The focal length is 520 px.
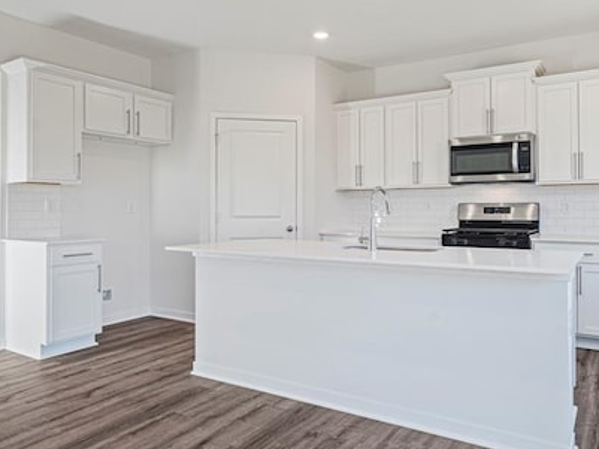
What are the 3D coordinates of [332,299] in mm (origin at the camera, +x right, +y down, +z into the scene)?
(197, 440, 3070)

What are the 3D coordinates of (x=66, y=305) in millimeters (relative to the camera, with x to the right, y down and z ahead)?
(-1875, 645, 4252)

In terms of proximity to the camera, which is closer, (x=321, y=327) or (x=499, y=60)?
(x=321, y=327)

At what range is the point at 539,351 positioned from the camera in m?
2.44

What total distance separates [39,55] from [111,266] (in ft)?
6.82

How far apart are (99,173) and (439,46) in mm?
3589

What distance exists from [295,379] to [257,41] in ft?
10.5

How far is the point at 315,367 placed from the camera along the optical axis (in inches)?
124

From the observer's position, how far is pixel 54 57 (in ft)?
15.4

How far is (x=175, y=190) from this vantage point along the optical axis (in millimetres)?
5408

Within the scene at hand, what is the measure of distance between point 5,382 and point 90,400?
788mm

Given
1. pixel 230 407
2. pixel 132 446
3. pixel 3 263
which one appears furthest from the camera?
pixel 3 263

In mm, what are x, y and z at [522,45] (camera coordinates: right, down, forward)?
(2151, -1733, 4841)

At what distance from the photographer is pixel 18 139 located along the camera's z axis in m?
4.24

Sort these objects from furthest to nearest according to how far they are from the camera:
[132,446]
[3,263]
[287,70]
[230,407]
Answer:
[287,70]
[3,263]
[230,407]
[132,446]

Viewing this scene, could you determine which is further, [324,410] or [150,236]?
[150,236]

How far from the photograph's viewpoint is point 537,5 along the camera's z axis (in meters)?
3.89

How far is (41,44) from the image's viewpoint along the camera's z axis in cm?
457

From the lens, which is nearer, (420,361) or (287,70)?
(420,361)

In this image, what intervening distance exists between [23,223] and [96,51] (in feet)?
5.92

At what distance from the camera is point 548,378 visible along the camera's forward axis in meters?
2.42

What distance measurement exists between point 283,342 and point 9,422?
5.16 ft

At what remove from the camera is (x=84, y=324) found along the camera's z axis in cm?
438
